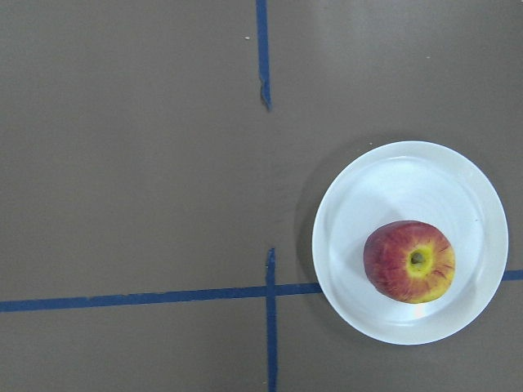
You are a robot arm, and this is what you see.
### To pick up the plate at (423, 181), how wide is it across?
around 18.7 centimetres

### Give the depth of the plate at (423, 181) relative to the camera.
around 36.2 centimetres

